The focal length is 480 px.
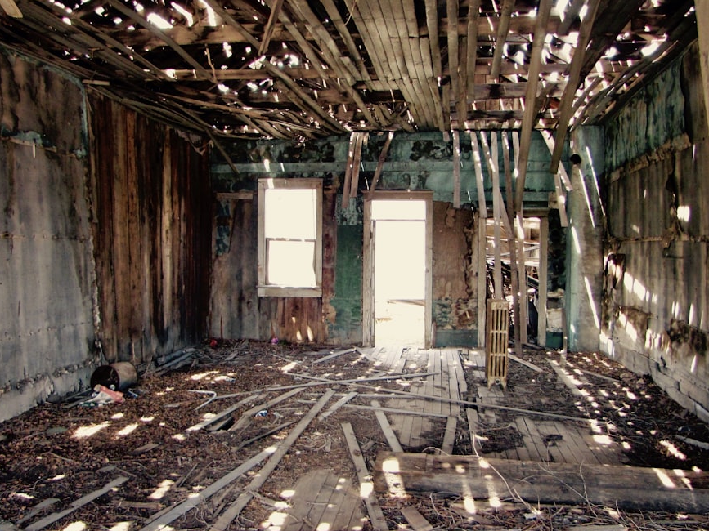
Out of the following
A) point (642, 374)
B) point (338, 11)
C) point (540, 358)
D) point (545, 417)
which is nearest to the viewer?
point (338, 11)

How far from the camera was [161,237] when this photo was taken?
265 inches

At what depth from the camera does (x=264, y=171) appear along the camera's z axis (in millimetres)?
7964

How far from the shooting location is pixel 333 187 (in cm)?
779

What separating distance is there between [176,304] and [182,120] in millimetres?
2596

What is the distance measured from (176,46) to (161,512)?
3664mm

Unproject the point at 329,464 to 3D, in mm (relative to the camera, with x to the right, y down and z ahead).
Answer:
(-190, 1513, 3660)

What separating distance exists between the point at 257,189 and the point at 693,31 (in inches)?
238

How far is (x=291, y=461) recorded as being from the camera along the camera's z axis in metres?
3.70

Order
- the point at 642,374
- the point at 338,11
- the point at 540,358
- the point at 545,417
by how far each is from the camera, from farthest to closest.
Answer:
the point at 540,358
the point at 642,374
the point at 545,417
the point at 338,11

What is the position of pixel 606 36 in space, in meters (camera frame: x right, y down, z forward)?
(2.14, -1.95, 4.01)

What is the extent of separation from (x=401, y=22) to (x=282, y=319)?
5.23 m

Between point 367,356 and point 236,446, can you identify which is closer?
point 236,446

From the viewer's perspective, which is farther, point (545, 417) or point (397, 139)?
point (397, 139)

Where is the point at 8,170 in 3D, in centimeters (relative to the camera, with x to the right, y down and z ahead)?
(-313, -86, 449)

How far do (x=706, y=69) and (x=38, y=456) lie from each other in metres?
5.51

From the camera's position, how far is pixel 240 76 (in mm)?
5033

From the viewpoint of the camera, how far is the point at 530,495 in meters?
2.99

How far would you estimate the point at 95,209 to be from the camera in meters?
5.49

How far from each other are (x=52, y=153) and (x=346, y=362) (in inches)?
167

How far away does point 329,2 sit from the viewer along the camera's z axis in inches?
136

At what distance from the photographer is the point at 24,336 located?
4638 mm

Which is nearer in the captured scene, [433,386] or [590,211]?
[433,386]
